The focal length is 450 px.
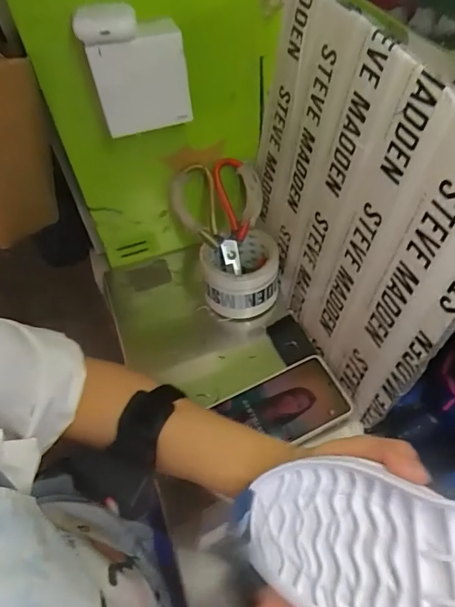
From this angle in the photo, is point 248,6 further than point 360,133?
Yes

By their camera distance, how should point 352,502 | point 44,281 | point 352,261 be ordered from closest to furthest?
point 352,502, point 352,261, point 44,281

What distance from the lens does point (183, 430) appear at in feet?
1.171

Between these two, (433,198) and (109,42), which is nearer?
(433,198)

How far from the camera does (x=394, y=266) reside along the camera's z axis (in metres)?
0.371

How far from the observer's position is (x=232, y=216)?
22.61 inches

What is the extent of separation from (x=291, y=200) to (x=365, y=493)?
13.24 inches

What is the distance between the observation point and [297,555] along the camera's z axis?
293 millimetres

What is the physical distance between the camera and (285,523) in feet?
0.995

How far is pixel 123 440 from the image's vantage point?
36.2 centimetres

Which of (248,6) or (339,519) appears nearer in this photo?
(339,519)

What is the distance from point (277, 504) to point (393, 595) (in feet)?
0.286

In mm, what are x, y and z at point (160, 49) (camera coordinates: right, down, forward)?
(-60, -228, 399)

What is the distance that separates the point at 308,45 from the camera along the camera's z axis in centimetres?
42.5

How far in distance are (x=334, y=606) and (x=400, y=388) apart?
19.5 cm

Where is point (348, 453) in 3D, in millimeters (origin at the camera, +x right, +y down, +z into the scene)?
(79, 98, 293)

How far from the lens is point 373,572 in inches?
10.16

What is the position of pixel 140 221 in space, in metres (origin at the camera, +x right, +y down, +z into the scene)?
(-0.114, -0.109, 0.598)

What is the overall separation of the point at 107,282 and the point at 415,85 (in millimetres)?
481

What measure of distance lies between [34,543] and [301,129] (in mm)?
425

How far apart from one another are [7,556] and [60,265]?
0.511 meters

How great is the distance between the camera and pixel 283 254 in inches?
22.47

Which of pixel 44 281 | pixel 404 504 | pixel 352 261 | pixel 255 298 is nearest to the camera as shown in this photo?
pixel 404 504
